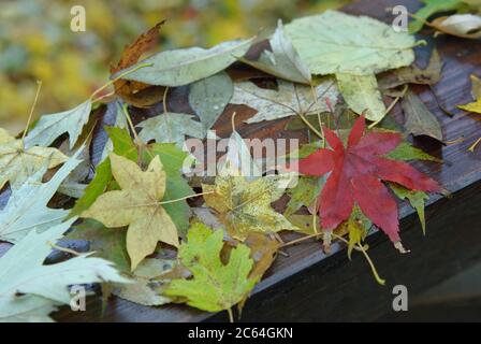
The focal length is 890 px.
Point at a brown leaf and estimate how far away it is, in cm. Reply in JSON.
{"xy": [131, 58], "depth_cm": 48.7}
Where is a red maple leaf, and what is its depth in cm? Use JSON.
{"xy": [362, 177], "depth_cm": 42.8}
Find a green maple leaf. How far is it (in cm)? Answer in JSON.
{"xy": [213, 272], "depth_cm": 40.2}
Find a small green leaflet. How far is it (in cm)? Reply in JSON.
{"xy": [186, 63], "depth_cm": 50.1}
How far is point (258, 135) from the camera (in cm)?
47.1
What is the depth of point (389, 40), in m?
0.52
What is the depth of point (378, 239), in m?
0.42
